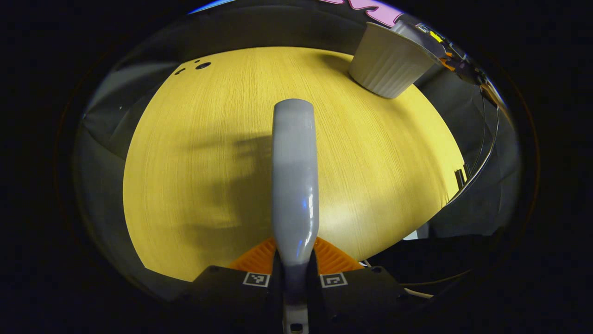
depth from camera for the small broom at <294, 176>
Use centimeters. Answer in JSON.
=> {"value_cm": 10.5}
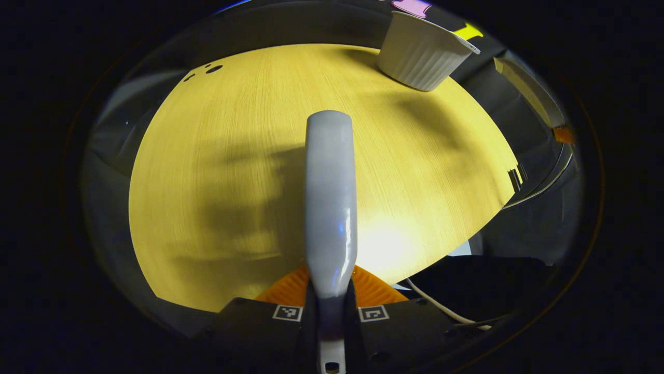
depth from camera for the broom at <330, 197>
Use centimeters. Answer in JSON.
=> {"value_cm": 10.6}
